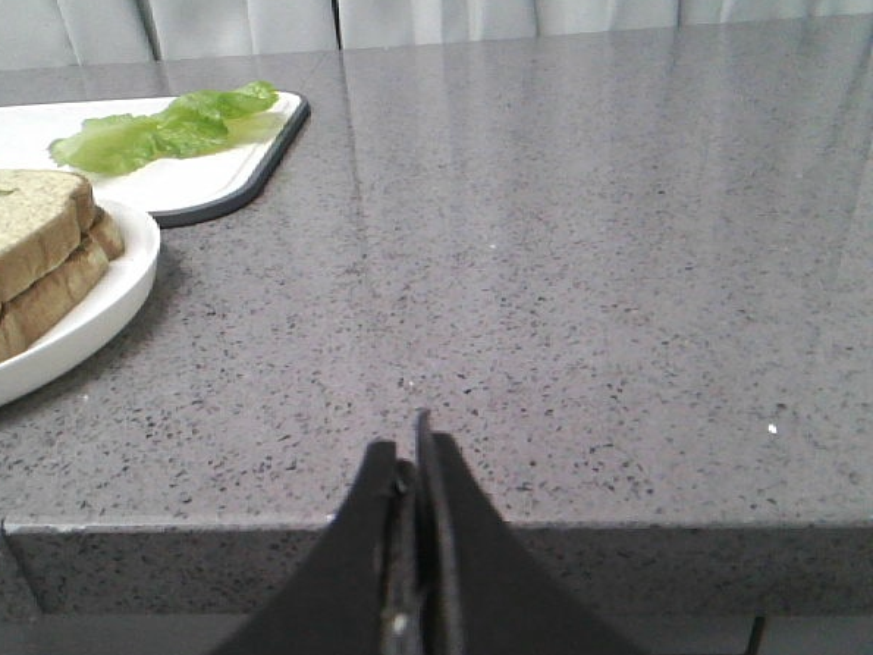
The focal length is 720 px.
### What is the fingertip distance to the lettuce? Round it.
I estimate 40 centimeters.

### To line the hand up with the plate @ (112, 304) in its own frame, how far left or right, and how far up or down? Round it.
You'd move 11 centimeters left and 3 centimeters down.

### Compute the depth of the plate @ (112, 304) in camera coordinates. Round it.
Its depth is about 27 centimeters.

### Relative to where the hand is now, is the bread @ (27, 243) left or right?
For the bread @ (27, 243), it's left.

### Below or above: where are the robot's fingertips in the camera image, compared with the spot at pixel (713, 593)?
In the camera image, the robot's fingertips are above the spot at pixel (713, 593).

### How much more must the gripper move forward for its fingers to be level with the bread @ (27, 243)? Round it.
Roughly 17 centimeters.

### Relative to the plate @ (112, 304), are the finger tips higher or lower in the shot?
The finger tips are lower in the shot.

